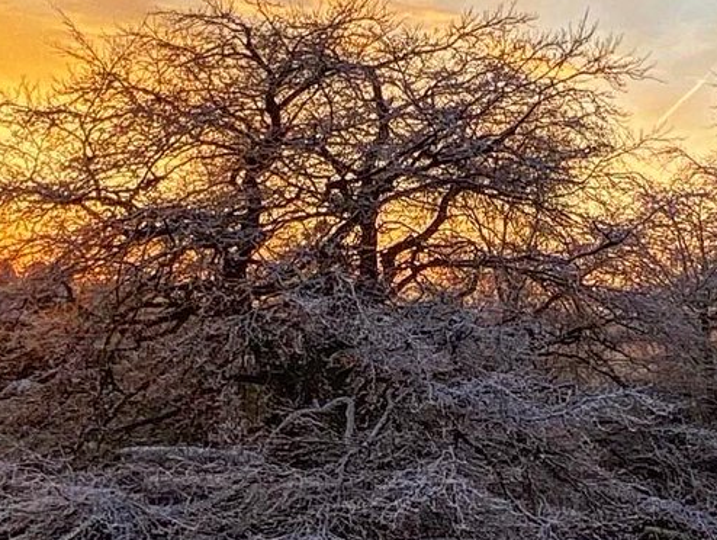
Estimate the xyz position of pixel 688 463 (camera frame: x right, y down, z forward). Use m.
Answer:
(3.76, 2.17, 12.89)

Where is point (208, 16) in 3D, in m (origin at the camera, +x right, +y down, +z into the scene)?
(-1.49, -2.50, 10.66)

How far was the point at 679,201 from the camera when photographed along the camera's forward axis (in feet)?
44.1

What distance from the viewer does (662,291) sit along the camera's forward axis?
38.8ft

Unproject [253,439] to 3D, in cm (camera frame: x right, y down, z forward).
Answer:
(-99, 156, 1068)

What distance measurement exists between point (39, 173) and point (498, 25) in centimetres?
498

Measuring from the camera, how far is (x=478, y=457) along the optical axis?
10.4m

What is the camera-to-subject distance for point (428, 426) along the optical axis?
33.2 ft

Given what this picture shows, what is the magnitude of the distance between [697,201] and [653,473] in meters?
3.63

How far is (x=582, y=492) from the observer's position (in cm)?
1098

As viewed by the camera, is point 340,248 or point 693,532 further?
point 693,532

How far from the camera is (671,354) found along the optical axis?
13526 mm

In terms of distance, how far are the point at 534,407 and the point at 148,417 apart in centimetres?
391

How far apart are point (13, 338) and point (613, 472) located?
6473mm

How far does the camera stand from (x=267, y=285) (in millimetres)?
10227

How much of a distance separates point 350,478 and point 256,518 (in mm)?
880

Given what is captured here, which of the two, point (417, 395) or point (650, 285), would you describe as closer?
point (417, 395)

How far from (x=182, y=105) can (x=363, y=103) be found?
177 cm

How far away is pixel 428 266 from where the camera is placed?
1111 cm

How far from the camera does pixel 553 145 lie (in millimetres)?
10940
